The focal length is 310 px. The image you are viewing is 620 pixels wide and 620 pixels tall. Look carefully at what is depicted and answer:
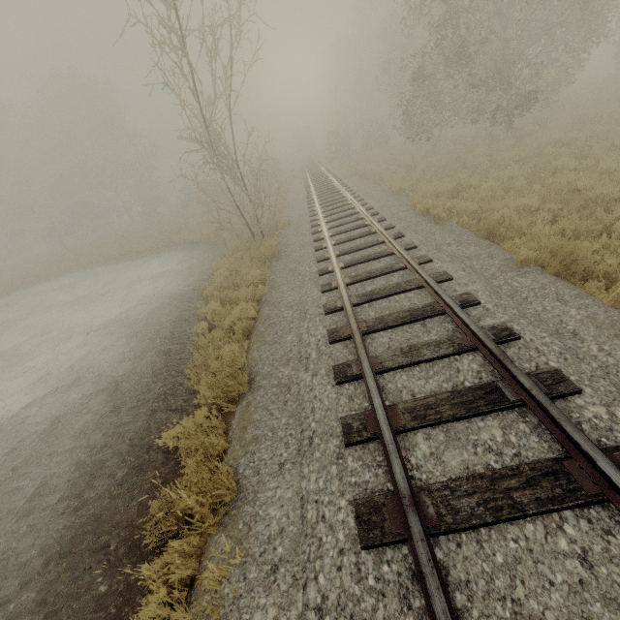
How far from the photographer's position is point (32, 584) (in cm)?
397

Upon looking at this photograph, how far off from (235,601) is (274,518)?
681mm

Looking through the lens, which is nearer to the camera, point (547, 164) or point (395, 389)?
point (395, 389)

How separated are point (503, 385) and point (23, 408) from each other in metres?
10.9

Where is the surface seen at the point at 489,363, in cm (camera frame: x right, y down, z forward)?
(224, 67, 386)

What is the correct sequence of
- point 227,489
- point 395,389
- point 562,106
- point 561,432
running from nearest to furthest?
1. point 561,432
2. point 227,489
3. point 395,389
4. point 562,106

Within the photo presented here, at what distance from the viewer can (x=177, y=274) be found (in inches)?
598

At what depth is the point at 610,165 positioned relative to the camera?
8.79m

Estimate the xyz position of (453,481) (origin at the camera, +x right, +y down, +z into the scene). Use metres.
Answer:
(1.29, 1.54, 2.77)

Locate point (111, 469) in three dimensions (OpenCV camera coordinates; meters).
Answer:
(-3.37, 2.71, 5.28)

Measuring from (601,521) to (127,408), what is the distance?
7.54m

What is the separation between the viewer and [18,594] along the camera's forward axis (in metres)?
3.92

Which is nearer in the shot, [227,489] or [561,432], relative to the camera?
[561,432]

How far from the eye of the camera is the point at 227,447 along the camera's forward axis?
4.46m

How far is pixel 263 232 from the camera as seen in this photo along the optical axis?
13945mm

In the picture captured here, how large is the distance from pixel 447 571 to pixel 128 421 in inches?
242

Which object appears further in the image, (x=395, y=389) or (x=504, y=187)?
(x=504, y=187)

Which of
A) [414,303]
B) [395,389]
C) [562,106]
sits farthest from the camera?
[562,106]

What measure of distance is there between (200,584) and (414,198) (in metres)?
12.7

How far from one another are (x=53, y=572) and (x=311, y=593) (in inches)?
150

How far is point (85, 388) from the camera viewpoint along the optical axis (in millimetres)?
8039

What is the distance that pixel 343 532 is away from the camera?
2740 millimetres
